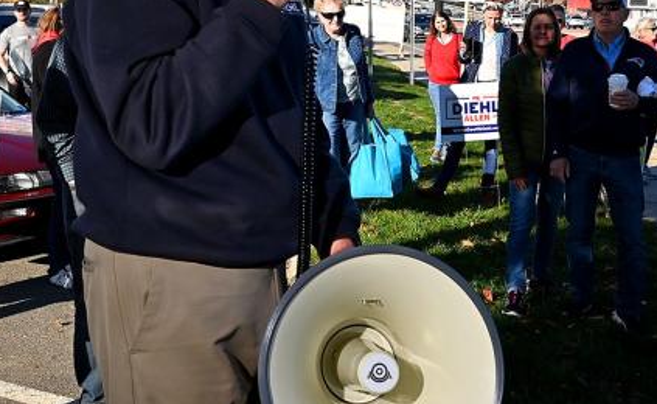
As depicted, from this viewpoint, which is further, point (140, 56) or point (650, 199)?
point (650, 199)

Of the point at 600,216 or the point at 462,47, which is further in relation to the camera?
the point at 462,47

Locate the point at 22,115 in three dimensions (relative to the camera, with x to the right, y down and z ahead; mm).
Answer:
(-2766, -785, 8044)

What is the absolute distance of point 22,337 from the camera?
19.0ft

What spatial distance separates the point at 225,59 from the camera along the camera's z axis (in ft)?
4.69

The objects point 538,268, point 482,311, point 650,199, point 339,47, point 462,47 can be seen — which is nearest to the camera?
point 482,311

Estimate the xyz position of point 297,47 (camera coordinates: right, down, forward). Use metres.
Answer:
(-0.07, -0.34, 1.91)

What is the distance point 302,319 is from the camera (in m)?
1.69

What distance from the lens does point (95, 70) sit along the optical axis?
1476 mm

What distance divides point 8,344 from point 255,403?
4358 mm

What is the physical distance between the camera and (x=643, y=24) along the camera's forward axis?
10.6 m

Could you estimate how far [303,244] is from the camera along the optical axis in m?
1.79

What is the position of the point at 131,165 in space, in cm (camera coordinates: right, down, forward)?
(-36, -7, 163)

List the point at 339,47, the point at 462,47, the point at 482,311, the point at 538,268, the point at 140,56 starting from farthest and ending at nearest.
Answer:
the point at 462,47 > the point at 339,47 > the point at 538,268 > the point at 482,311 > the point at 140,56

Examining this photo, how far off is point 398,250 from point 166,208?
455 mm

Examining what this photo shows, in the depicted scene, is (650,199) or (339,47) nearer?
(339,47)

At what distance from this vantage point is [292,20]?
192cm

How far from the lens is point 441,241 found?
304 inches

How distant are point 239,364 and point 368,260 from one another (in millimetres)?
311

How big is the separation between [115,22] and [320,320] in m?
0.68

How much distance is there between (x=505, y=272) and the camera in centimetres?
649

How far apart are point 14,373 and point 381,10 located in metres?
36.5

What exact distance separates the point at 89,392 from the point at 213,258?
3.06 metres
